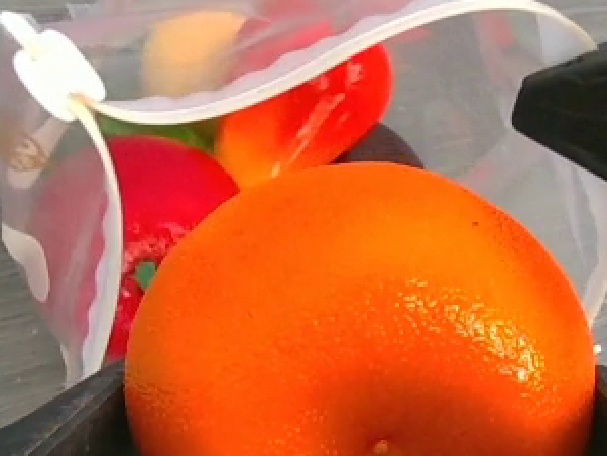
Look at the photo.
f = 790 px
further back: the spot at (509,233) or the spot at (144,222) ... spot at (144,222)
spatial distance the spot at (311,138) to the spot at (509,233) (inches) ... 7.6
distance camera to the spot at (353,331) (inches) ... 4.1
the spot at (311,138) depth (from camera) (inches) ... 12.1
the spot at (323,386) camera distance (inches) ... 4.1
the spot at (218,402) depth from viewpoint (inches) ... 4.2
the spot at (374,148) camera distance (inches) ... 13.7
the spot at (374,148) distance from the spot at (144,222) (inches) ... 5.1
